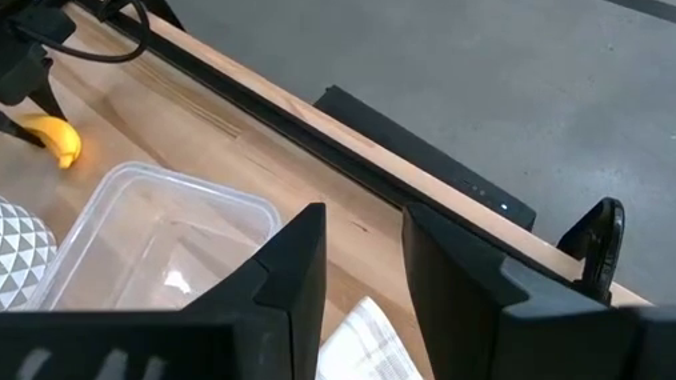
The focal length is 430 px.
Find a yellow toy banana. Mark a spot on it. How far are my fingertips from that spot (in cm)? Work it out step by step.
Where the fingertips would meet: at (370, 219), depth ≈ 10.9 cm
Yellow toy banana: at (51, 130), depth ≈ 45.5 cm
Ahead = object depth - fingertip depth = 45.5 - 10.9 = 34.6 cm
Right of the fingertips ≈ -30.5 cm
Down from the fingertips ≈ -3.5 cm
Total distance = sqrt(ahead^2 + right^2 + down^2) = sqrt(34.6^2 + (-30.5)^2 + (-3.5)^2) = 46.3 cm
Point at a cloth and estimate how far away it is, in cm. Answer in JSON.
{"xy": [363, 359], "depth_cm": 30.6}
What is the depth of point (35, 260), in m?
0.378
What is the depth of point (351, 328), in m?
0.315
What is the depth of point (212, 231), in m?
0.399
